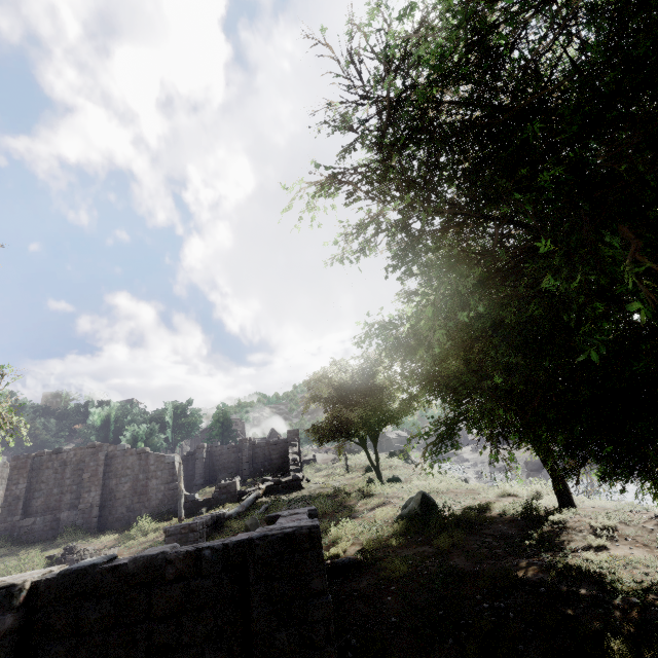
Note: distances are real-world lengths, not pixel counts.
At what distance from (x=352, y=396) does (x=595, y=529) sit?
14.2 metres

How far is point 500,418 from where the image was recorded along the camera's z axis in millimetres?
4023

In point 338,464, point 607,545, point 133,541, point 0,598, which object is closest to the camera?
point 0,598

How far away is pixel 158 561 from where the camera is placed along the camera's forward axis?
19.2 feet

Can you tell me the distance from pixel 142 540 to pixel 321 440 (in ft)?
39.2

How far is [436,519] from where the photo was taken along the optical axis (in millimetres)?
11523

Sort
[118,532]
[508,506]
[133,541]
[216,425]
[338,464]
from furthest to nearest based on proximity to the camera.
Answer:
[216,425], [338,464], [118,532], [133,541], [508,506]

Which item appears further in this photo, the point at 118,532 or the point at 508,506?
the point at 118,532

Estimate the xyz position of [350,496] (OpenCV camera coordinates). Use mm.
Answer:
(1243, 9855, 19406)

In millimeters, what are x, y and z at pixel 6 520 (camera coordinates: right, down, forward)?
(-21691, 12904, 22141)

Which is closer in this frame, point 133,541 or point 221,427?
point 133,541

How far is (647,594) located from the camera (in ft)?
21.7

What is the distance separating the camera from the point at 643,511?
38.0 feet

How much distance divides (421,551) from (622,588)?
17.3ft

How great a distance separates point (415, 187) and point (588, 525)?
13.0 meters

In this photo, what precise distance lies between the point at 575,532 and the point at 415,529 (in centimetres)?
499

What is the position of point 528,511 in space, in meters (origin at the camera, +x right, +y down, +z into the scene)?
(7.39, 6.74, 12.16)

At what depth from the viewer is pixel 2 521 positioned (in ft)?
72.5

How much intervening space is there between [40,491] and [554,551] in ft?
100

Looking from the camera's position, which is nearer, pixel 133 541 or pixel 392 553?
pixel 392 553

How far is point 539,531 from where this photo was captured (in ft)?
34.8

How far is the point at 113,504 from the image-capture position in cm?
2322

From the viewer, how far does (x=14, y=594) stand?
5.31 meters
